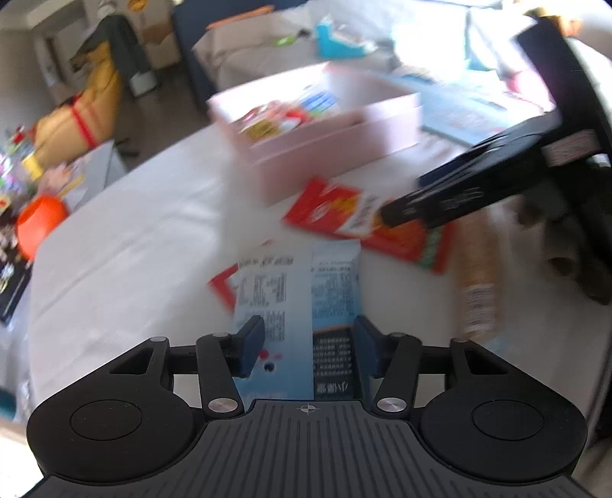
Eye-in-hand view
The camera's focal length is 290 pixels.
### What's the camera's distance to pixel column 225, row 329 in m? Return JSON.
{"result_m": 0.195}

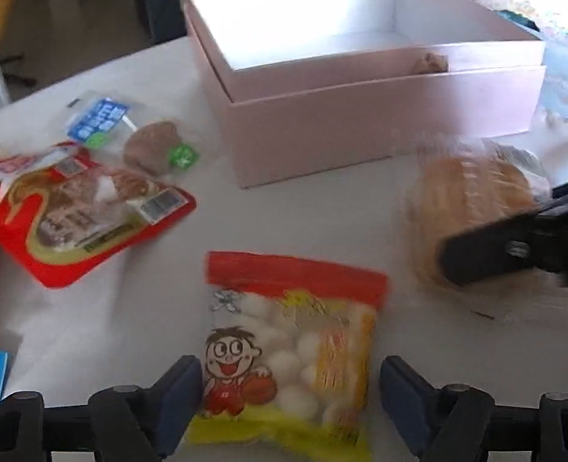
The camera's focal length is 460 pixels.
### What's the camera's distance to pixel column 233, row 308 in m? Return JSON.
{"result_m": 0.158}

